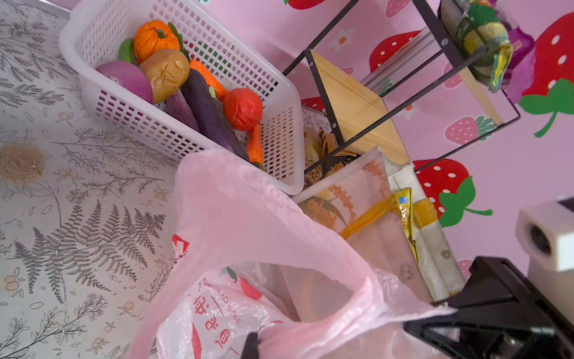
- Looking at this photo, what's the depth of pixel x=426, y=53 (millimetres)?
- ~749 millimetres
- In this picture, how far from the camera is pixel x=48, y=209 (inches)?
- ~10.9 inches
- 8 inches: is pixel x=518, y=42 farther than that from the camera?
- yes
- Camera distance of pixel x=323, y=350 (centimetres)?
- ~8.5 centimetres
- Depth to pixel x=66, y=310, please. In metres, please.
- ~0.253 metres
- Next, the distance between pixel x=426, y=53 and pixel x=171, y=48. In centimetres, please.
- ~63.8 centimetres
